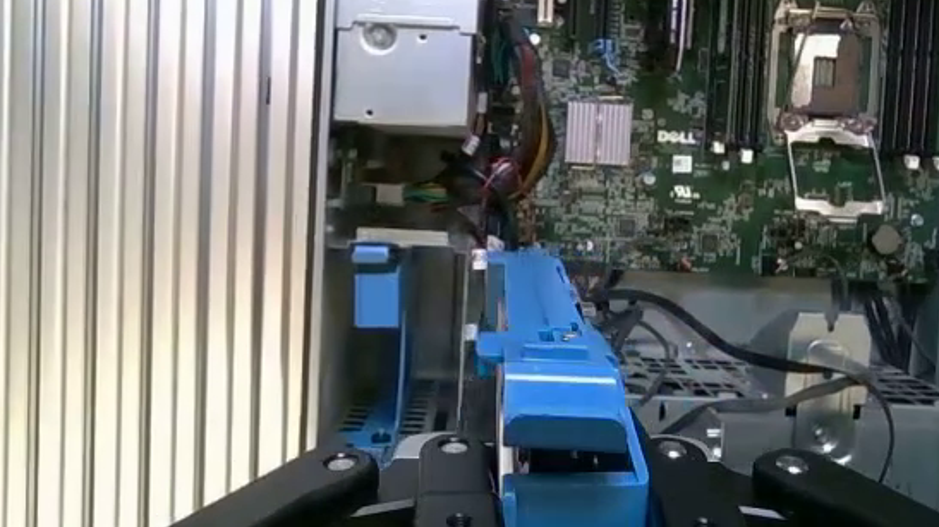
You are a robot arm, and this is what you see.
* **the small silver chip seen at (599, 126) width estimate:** 0.044 m.
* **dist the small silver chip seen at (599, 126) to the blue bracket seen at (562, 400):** 0.368 m.
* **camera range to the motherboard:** 0.388 m.
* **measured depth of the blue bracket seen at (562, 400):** 0.100 m.
